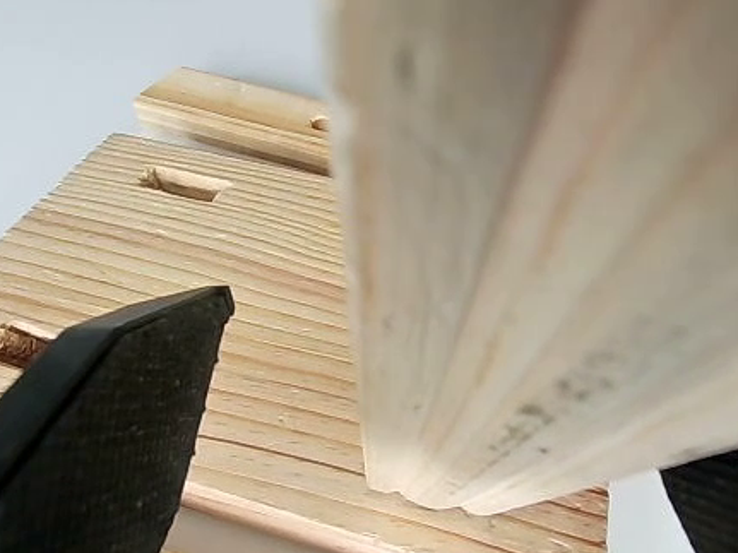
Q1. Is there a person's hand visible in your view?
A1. No, there is no hand in view.

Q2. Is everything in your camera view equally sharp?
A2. No, the nearest wood is blurry.

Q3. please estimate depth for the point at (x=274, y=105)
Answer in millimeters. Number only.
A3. 272

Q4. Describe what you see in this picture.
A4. A pale wooden piece stands close to the camera in front of a light wooden board with rectangular slots, with another wooden piece behind it and black gripper fingers at the edges.

